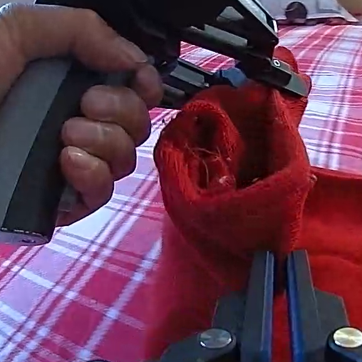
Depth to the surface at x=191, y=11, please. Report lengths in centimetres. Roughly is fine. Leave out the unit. 16
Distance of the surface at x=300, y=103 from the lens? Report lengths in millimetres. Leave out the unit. 245
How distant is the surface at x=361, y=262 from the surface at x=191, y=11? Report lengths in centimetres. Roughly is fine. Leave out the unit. 18
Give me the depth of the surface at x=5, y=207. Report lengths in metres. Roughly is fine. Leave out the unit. 0.12
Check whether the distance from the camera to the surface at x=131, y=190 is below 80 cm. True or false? True.
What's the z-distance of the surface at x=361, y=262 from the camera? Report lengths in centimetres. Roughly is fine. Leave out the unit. 23
